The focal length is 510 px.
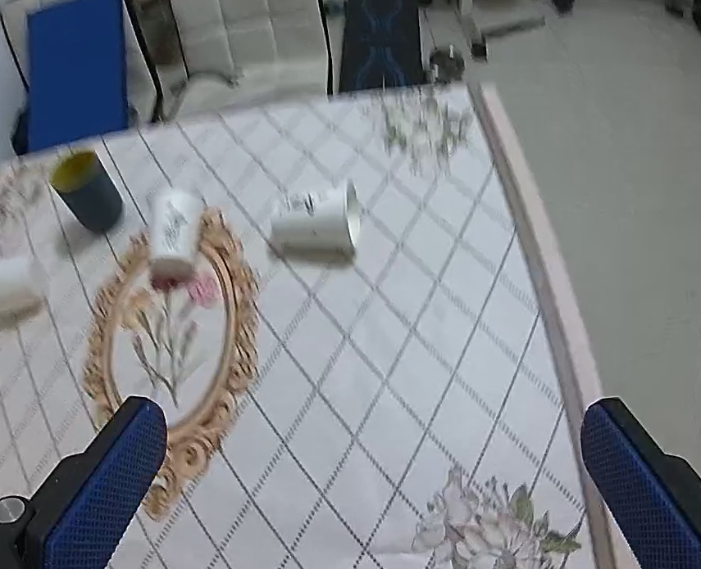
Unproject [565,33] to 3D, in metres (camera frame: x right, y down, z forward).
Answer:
(0.974, -1.138, 1.943)

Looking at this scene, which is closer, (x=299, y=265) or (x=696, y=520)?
(x=696, y=520)

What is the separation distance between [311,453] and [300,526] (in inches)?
2.77

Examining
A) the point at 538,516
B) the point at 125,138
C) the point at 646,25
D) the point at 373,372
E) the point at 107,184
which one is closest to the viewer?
the point at 538,516

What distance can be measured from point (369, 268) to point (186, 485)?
295 millimetres

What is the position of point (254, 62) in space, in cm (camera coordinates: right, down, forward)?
(-26.6, -59.9, 126.3)

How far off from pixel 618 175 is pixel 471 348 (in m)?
1.327

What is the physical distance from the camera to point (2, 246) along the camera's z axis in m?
0.626

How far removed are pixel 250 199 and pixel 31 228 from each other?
1.146ft

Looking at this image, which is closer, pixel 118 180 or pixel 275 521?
pixel 275 521

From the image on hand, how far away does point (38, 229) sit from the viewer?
2.080 ft

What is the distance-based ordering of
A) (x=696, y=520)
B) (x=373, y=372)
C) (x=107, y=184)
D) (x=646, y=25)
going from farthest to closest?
(x=646, y=25), (x=107, y=184), (x=373, y=372), (x=696, y=520)

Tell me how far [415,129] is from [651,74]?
178.3cm

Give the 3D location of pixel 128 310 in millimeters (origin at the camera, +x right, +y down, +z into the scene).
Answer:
(-260, 33, 551)

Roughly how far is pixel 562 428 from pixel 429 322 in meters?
0.170

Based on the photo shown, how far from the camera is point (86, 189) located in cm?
56.1

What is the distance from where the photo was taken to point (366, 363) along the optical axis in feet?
1.611

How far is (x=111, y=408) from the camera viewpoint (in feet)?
1.606

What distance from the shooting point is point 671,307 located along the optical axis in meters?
1.221

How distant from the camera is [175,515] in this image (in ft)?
1.398

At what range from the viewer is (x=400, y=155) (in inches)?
24.77

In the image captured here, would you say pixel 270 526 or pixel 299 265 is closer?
pixel 270 526

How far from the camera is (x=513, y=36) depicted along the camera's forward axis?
6.363 ft
